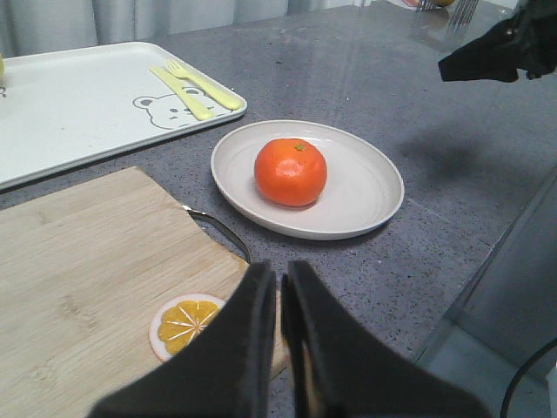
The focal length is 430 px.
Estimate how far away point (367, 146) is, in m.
0.50
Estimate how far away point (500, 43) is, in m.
0.38
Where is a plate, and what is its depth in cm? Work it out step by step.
Location: (362, 195)
Edge pixels: (210, 161), (402, 199)
Span in pixels = √((402 − 210)² + (199 − 161)²) = 196 px
Real span ≈ 19.5 cm
Depth = focal length × real span / span in pixels = 430 × 19.5 / 196 = 42.8 cm
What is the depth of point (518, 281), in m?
1.04
